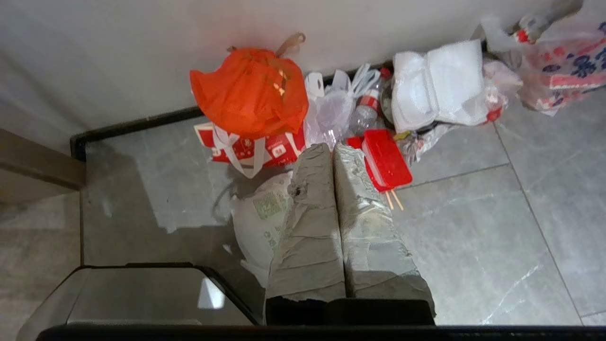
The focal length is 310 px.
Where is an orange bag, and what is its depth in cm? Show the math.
Location: (251, 95)
Edges: (195, 98), (304, 82)
Size in pixels = sqrt((304 - 195)^2 + (98 - 82)^2) = 110 px
Real size ≈ 23.2 cm
Depth = focal length * real size / size in pixels = 310 * 23.2 / 110 = 65.4 cm
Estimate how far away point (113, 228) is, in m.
0.849
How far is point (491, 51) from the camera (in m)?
0.840
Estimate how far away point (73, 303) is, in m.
0.568
